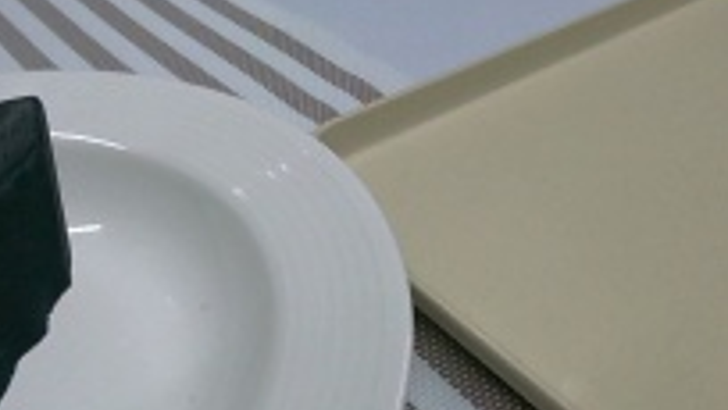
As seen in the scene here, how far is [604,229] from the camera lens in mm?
239

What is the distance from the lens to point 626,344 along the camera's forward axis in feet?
0.66

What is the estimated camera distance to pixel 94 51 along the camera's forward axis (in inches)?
12.99

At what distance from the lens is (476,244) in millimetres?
232

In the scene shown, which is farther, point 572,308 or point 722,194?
point 722,194

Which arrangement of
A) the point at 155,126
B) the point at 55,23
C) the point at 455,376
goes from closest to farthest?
the point at 455,376 → the point at 155,126 → the point at 55,23

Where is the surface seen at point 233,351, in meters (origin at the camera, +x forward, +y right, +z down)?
(0.189, -0.031, 0.035)

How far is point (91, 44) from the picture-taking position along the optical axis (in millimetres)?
336

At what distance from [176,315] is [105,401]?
28 mm

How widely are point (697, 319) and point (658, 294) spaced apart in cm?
1.2

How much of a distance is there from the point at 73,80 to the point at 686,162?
8.23 inches

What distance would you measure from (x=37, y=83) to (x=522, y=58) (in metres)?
0.18

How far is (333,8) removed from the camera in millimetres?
372

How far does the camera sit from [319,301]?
0.18 meters

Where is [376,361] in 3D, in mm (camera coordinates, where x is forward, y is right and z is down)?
(161, 3, 32)

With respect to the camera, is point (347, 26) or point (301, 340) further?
point (347, 26)

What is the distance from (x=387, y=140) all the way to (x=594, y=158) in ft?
0.24

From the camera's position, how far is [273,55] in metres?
0.33

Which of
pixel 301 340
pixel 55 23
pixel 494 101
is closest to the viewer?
pixel 301 340

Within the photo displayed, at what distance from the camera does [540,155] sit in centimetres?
27.0

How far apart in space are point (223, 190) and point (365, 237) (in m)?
0.05

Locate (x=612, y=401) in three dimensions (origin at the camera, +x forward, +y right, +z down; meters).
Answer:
(0.188, 0.060, 0.047)

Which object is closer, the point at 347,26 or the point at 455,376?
the point at 455,376
